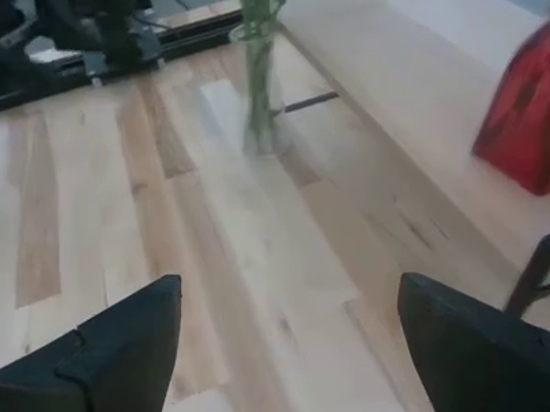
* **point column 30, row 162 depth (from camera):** 57.1 centimeters
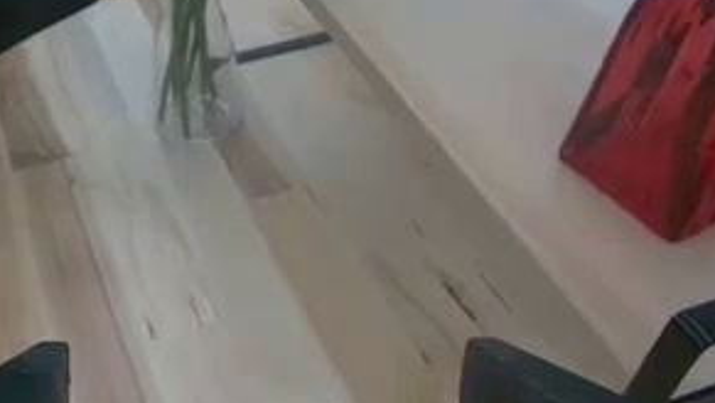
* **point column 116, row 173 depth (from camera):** 49.4 centimeters
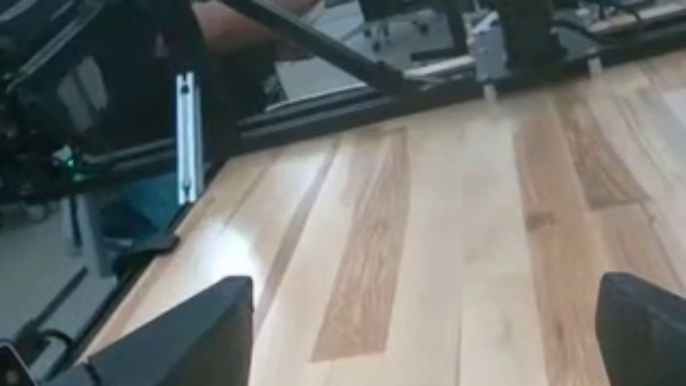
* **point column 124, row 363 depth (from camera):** 7.5 centimeters
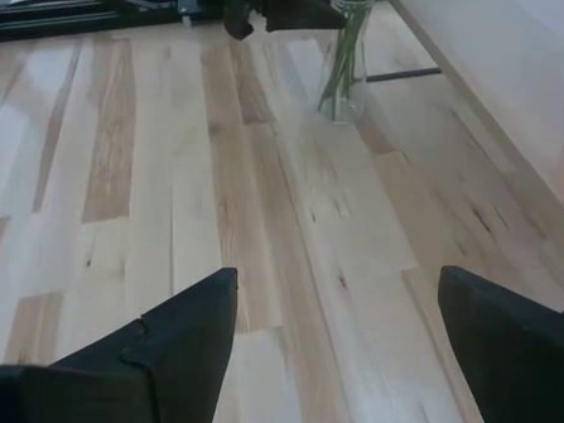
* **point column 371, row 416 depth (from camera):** 28.9 centimeters
